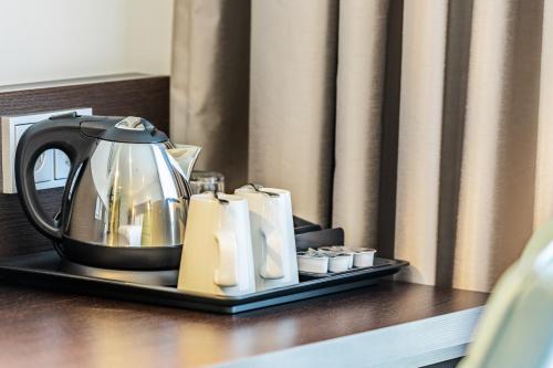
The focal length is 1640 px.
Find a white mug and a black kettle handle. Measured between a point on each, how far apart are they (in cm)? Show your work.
White mug: pixel (271, 235), depth ~ 181.1 cm
Black kettle handle: pixel (31, 151), depth ~ 189.1 cm
Difference across the image ~ 29.3 cm
Depth difference = 189.1 - 181.1 = 8.0 cm
Total distance = sqrt(difference across the image**2 + depth difference**2) = sqrt(29.3**2 + 8.0**2) = 30.4 cm
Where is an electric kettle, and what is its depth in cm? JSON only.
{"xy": [111, 190], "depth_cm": 184.2}
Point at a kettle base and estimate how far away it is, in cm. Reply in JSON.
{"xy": [121, 255], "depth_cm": 183.7}
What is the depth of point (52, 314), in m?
1.764
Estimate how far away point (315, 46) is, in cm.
200.5
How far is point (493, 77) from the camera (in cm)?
186.4
